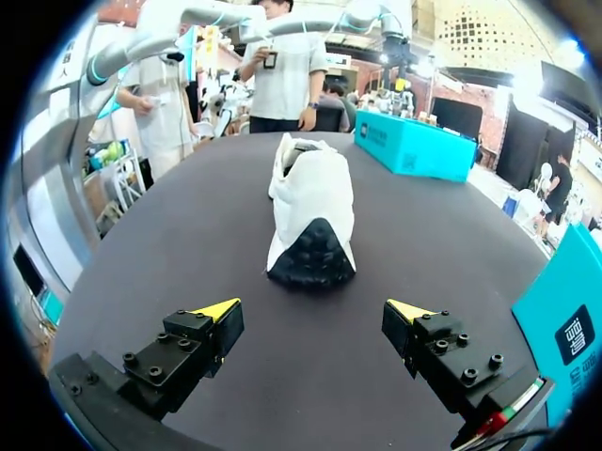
Measured from the camera, the surface at <179, 148> is 808 millimeters away.
Between the shoe @ <310, 211> and the surface at <235, 224>, the distance is 165 millimeters.
The camera depth at the shoe @ <310, 211> is 145 millimeters.
The distance separating the surface at <462, 310> and the surface at <483, 262> is roughly 118 millimeters.
Seen from the camera, of the surface at <457, 117> and the surface at <235, 224> the further one is the surface at <457, 117>.
The surface at <483, 262> lies at roughly 219 millimeters from the camera.
From the viewpoint of this photo, the surface at <165, 155> is 750 millimeters away.
